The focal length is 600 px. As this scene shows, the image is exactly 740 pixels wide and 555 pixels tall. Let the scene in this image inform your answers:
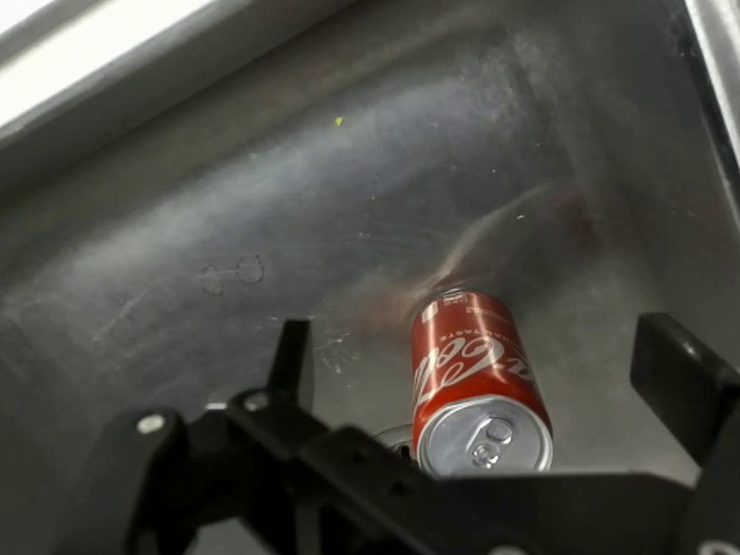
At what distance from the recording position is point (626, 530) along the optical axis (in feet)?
0.273

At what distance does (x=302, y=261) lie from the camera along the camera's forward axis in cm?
32.7

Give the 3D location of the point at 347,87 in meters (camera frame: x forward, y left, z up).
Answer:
(0.290, 0.011, 0.093)

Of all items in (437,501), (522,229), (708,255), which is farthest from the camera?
(522,229)

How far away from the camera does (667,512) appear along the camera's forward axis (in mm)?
86

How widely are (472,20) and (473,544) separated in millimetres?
253

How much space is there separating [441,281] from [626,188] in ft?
0.341

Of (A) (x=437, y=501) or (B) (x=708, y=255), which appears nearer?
(A) (x=437, y=501)

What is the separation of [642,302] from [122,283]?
28.5cm

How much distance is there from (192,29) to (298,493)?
143mm

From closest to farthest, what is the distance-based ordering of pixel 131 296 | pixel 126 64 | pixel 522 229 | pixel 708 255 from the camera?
pixel 126 64 < pixel 708 255 < pixel 522 229 < pixel 131 296

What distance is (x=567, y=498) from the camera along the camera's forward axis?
90 millimetres

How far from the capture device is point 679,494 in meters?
0.090

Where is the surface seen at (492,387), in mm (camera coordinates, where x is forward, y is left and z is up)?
(242, -49, -44)

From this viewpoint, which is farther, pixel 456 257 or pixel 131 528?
pixel 456 257

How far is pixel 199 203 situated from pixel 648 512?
275 mm

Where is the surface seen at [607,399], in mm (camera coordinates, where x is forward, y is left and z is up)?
(346, -136, -70)

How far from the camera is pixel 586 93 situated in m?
0.268

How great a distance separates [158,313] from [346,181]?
133 mm

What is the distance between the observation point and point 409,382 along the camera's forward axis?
352mm

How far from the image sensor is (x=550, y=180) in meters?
0.303

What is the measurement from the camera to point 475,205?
31.2cm

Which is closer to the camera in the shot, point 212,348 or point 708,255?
point 708,255
